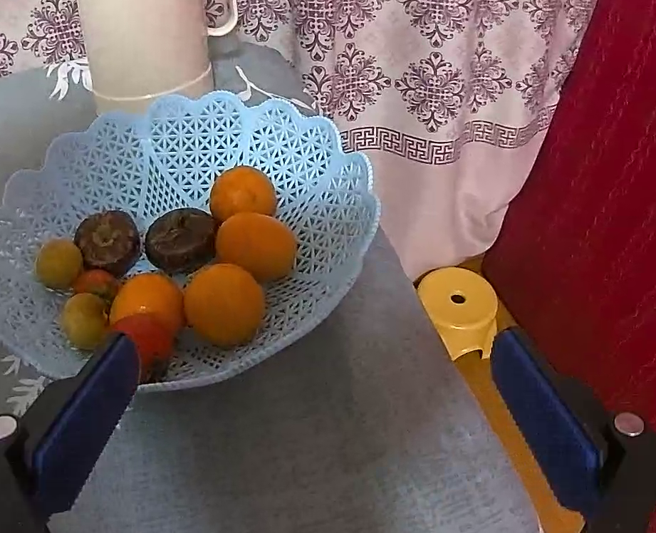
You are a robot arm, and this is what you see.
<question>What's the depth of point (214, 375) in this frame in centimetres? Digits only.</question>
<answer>14.8</answer>
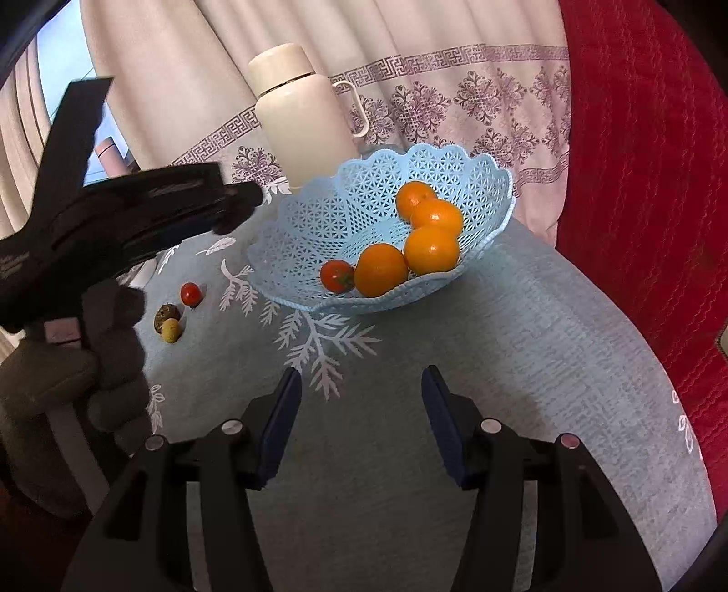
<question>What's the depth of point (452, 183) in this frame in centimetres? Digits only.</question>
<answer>23.4</answer>
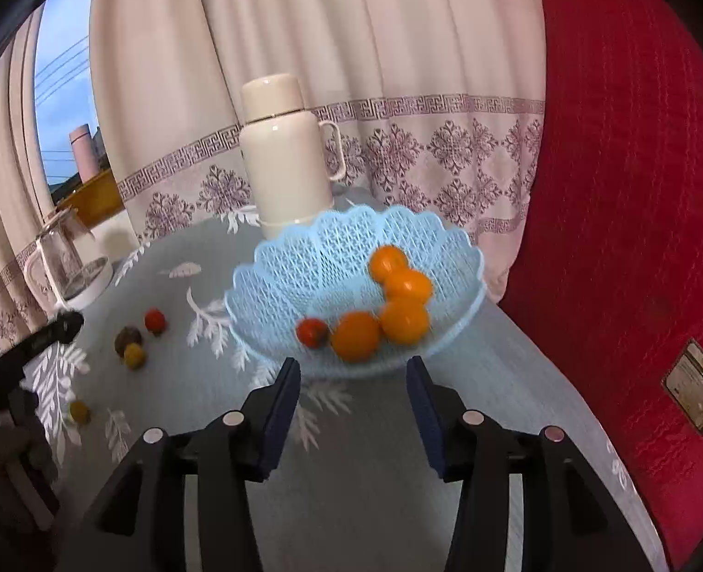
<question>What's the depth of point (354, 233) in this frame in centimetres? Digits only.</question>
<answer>31.3</answer>
